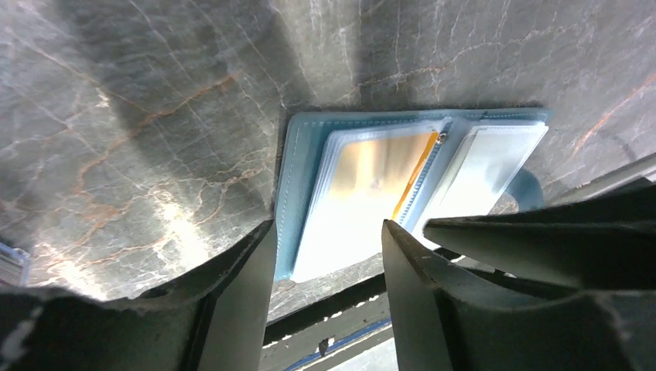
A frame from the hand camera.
Operator: If I'm looking through this camera, how far away is the spot at pixel (354, 351) (centimetres)? Digits only.
Robot: 33.2
Operator: How far off is the spot at pixel (336, 236) from the spot at pixel (562, 28) (centimetres)? Digits only.
Robot: 14.6
Operator: Checking: how far is the spot at pixel (370, 223) from my camera right now (centimetres)? Digits only.
Robot: 18.4
Operator: Estimate the true distance between the spot at pixel (593, 33) and the spot at pixel (534, 54). Measure in centimetres. Digits only.
Robot: 3.8
